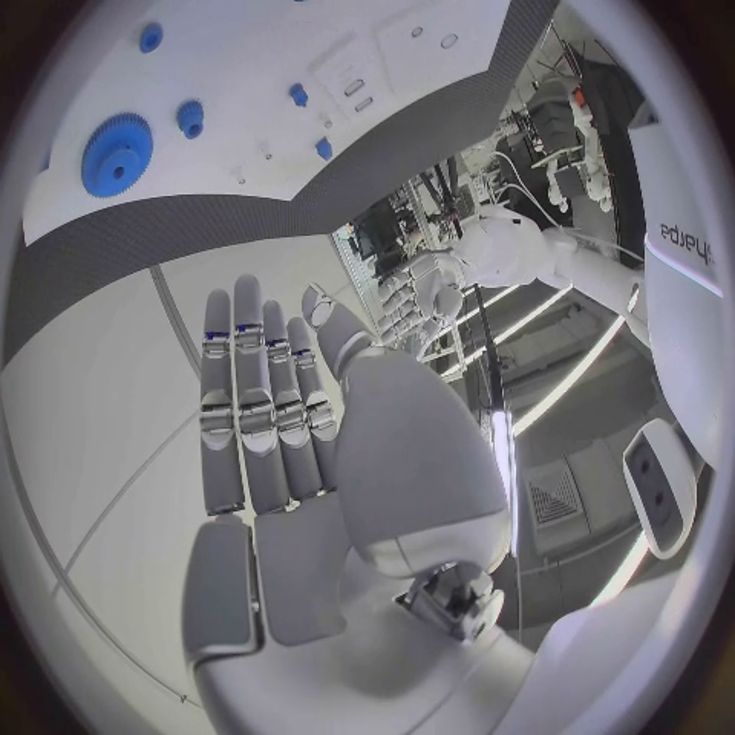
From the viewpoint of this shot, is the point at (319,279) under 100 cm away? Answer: no
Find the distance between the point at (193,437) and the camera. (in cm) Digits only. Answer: 83.7
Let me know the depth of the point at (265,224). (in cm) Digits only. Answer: 35.4
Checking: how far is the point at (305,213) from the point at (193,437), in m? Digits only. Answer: 1.012
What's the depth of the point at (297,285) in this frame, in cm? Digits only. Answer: 120.5
